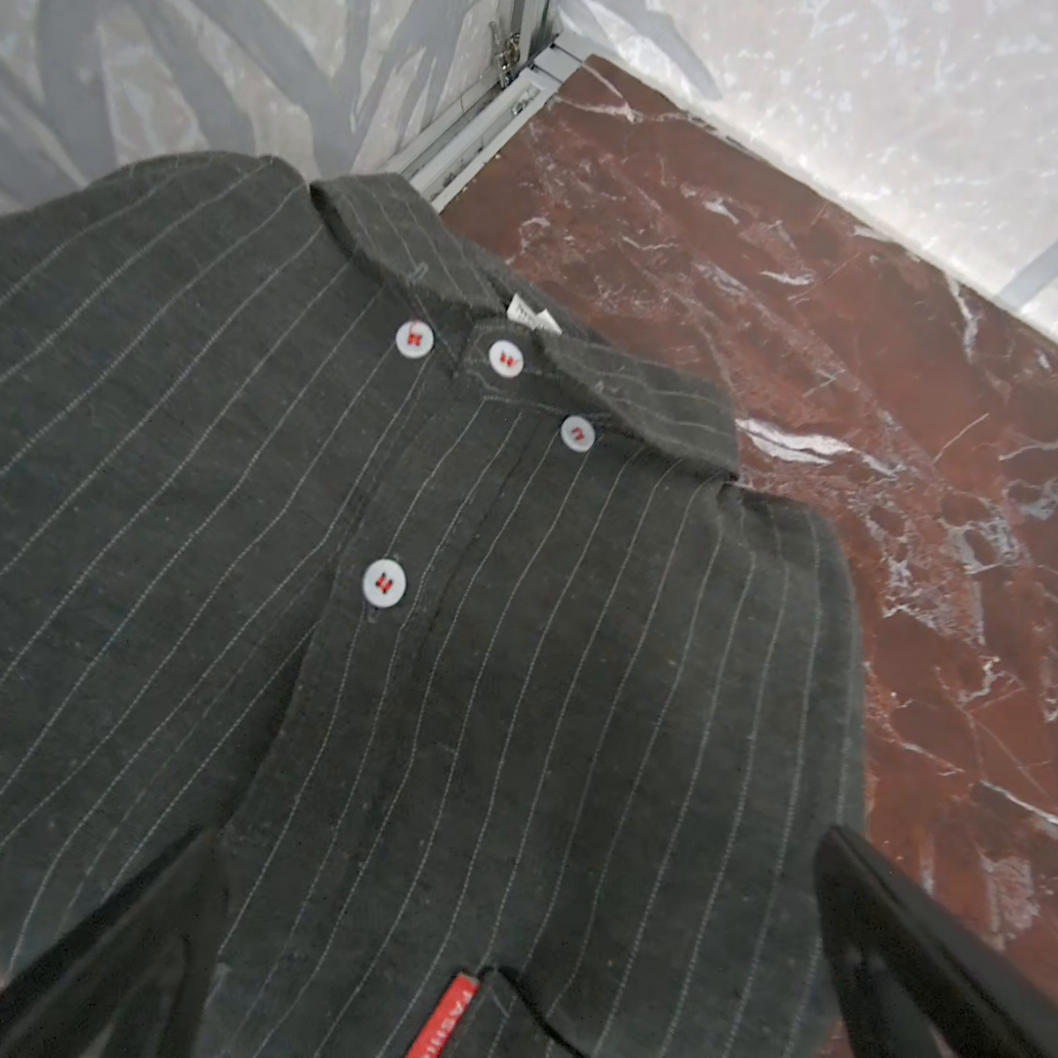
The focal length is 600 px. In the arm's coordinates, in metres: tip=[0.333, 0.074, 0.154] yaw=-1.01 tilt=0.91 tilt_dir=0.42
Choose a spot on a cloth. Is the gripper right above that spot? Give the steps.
Cloth: at (47, 497)
Going straight down, the gripper lands at: (476, 854)
Gap right in the picture ≈ -0.097 m
Gap up in the picture ≈ 0.066 m
Picture right, in the arm's axes = (cos(yaw), sin(yaw)) = (cos(-1.01), sin(-1.01)) = (0.532, -0.847)
Picture up, in the arm's axes = (-sin(yaw), cos(yaw)) = (0.847, 0.532)
Move = gap right × picture right + gap up × picture up = -0.097 × (0.532, -0.847) + 0.066 × (0.847, 0.532) = (0.004, 0.117) m
New position = tip + move = (0.333, 0.074) + (0.004, 0.117) = (0.337, 0.191) m
Distance to move = √(0.004² + 0.117²) = 0.117 m
Lined up (within 0.02 m)? 0.117 ≥ 0.02, so no
